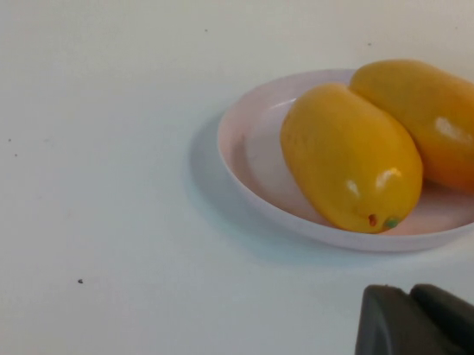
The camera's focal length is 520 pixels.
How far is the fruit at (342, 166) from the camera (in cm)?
27.1
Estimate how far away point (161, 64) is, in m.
0.451
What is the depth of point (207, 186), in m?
0.331
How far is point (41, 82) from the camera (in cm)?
43.1
